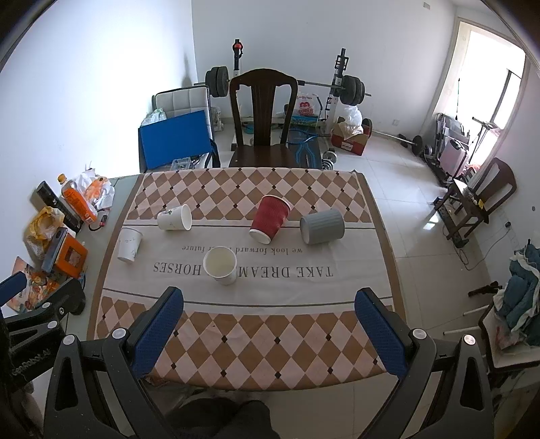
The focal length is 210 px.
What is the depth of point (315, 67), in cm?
161.2
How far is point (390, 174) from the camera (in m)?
1.870
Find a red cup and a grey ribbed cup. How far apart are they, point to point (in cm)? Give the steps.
Red cup: at (272, 212), depth ≈ 53.3 cm
Grey ribbed cup: at (325, 226), depth ≈ 50.9 cm
Gap in the image plane ≈ 13.6 cm
Depth gap = 53.3 - 50.9 = 2.4 cm
Total distance = √(gap in the image plane² + depth gap²) = √(13.6² + 2.4²) = 13.8 cm
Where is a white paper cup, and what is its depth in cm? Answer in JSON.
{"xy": [130, 236], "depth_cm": 49.0}
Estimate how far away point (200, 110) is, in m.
1.157
